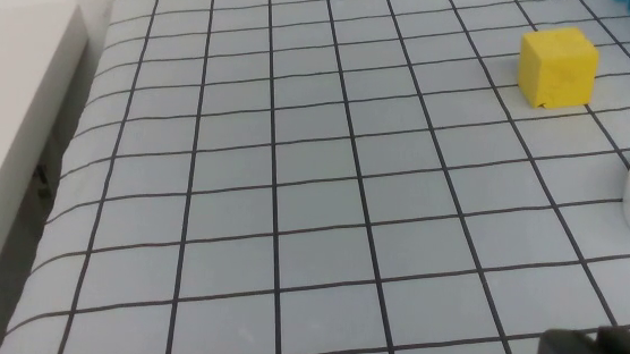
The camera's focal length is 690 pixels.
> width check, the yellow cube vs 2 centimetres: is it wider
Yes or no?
yes
